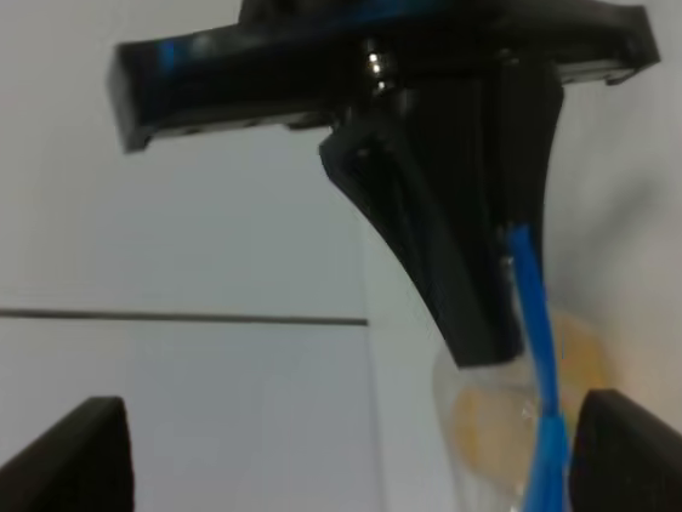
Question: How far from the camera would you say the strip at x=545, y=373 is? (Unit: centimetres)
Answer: roughly 22.0 centimetres

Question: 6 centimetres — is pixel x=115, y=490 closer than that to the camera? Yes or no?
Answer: no

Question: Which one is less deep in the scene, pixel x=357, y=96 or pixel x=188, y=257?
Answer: pixel x=357, y=96

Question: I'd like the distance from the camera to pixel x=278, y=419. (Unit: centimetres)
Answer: roughly 61.0 centimetres

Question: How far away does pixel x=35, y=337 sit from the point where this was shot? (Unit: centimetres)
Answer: roughly 59.5 centimetres

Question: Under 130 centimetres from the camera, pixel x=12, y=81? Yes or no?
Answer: yes

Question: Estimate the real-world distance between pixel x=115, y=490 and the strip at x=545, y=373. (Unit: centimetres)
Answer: roughly 14.3 centimetres

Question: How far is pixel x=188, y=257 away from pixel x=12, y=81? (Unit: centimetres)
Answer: roughly 20.1 centimetres

